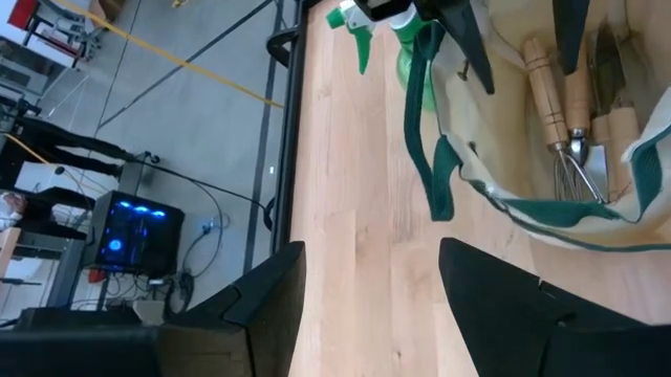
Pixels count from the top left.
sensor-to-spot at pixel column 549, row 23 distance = 10.4 inches.
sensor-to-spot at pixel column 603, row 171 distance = 10.6 inches.
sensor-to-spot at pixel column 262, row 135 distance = 86.3 inches.
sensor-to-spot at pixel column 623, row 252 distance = 10.1 inches.
